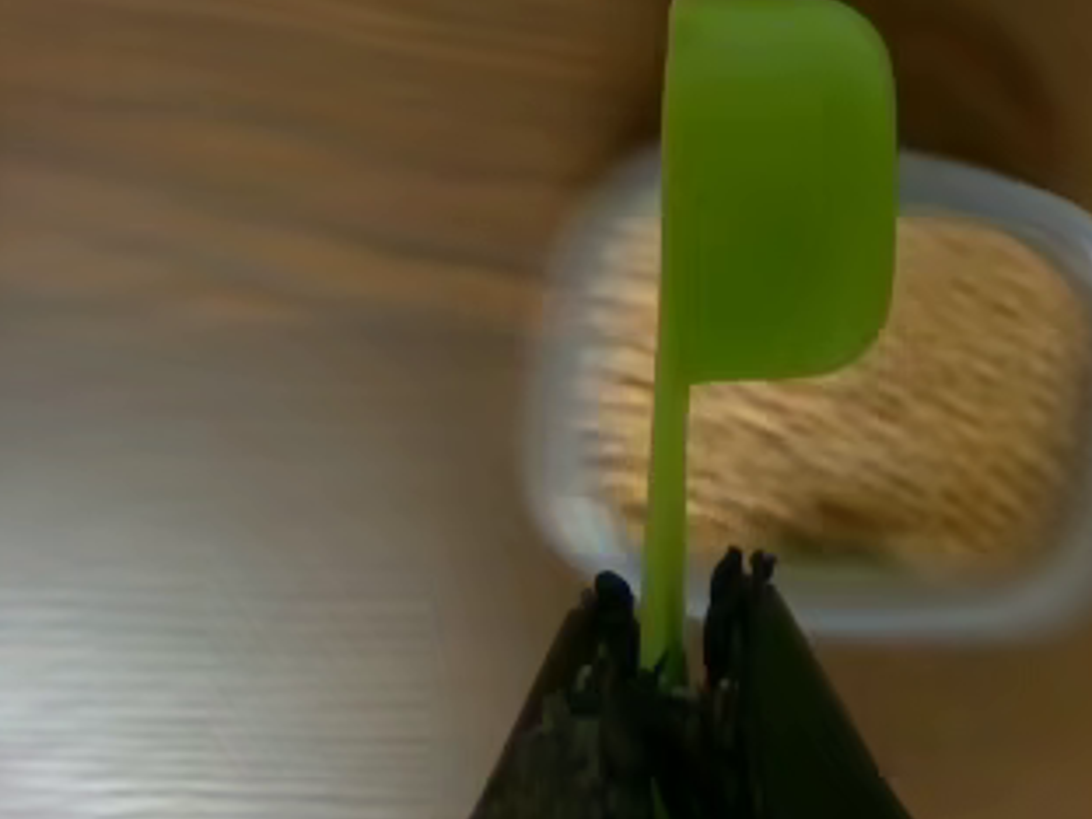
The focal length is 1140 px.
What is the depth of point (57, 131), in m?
0.29
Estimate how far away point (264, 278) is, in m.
0.31
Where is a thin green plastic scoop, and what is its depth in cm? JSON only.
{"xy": [775, 78], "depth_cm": 11.3}
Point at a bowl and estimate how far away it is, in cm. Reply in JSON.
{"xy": [1041, 596], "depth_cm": 30.2}
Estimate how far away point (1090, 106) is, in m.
0.38
